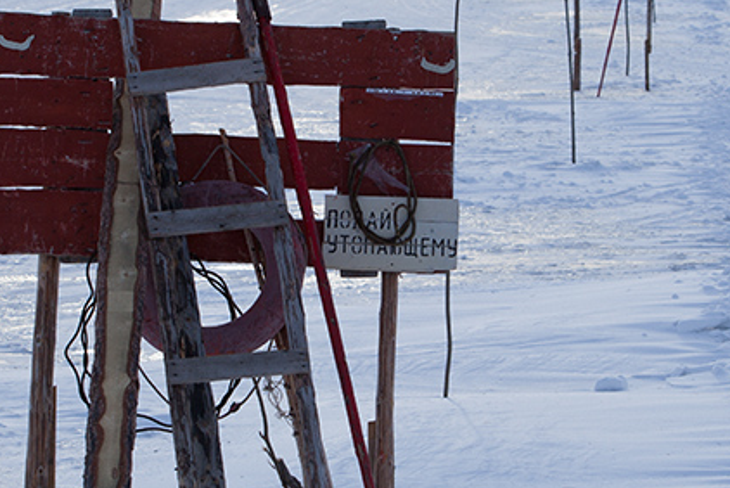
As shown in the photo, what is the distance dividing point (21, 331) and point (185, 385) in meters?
7.90

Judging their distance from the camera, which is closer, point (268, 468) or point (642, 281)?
point (268, 468)

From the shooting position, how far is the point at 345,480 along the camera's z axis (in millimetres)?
12114

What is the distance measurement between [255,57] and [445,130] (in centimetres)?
96

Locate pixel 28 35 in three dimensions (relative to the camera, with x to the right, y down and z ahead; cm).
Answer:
(-91, -56, 819)

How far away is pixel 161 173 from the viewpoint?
8.04 metres

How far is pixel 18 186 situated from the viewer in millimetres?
8299

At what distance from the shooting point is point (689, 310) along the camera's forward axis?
631 inches

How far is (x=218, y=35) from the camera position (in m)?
8.11

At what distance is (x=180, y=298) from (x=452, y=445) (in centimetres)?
489

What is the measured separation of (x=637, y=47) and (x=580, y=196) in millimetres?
13764

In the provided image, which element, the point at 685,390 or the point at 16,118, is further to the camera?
the point at 685,390

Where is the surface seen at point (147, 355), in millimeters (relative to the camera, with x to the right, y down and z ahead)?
(-898, 462, 12525)

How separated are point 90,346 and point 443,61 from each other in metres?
6.22

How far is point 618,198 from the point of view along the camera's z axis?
2181 centimetres

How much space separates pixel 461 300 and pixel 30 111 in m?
8.95

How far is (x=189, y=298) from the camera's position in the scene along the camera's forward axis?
8102mm

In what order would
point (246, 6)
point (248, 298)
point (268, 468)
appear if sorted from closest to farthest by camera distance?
point (246, 6)
point (268, 468)
point (248, 298)

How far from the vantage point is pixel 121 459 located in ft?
25.3

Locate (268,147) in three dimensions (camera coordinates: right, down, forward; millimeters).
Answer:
(-257, -257, 8079)

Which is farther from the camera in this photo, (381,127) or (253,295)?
(253,295)

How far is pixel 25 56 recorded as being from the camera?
822 centimetres

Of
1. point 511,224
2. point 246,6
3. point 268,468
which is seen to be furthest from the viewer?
point 511,224
